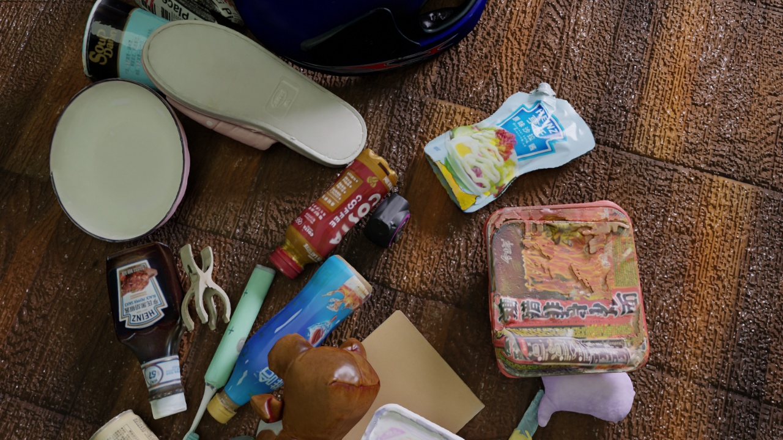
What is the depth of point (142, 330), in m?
0.623
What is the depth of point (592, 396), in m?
0.600
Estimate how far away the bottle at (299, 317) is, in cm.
62.8
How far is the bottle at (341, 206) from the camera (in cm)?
66.2
